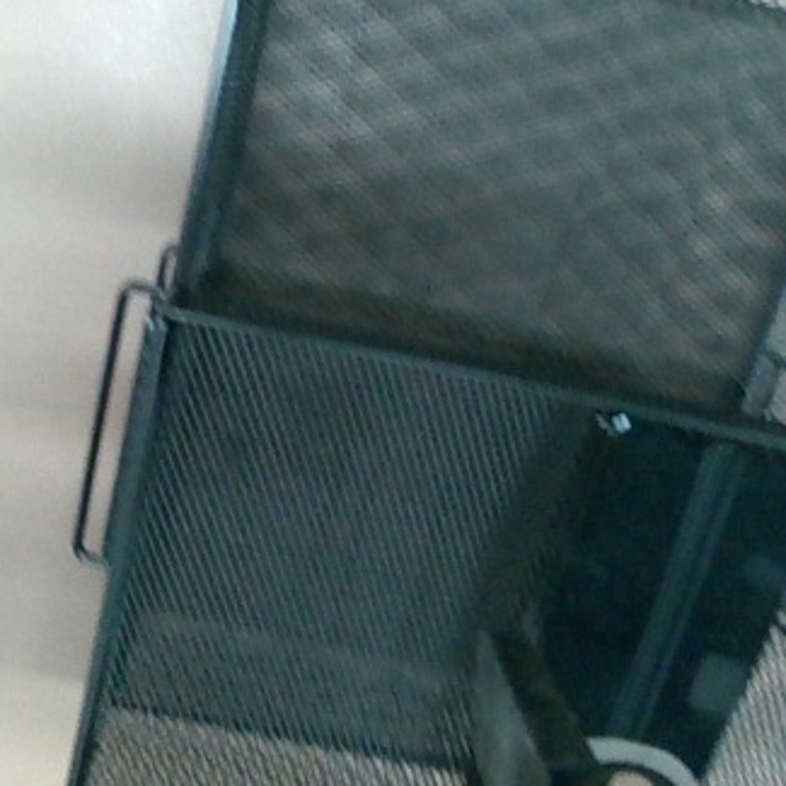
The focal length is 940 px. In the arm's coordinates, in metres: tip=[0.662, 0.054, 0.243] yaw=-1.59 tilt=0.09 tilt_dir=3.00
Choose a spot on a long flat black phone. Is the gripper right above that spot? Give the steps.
Long flat black phone: at (692, 596)
Spot straight below the gripper: (236, 424)
Gap right in the picture ≈ 0.137 m
Gap up in the picture ≈ -0.053 m
Picture right, in the arm's axes = (cos(yaw), sin(yaw)) = (cos(-1.59), sin(-1.59)) = (-0.019, -1.000)
Picture up, in the arm's axes = (-sin(yaw), cos(yaw)) = (1.000, -0.019)
Move = gap right × picture right + gap up × picture up = 0.137 × (-0.019, -1.000) + (-0.053) × (1.000, -0.019) = (-0.056, -0.136) m
New position = tip + move = (0.662, 0.054) + (-0.056, -0.136) = (0.606, -0.082) m
Distance to move = √((-0.056)² + (-0.136)²) = 0.147 m
Lined up (within 0.02 m)? 0.147 ≥ 0.02, so no
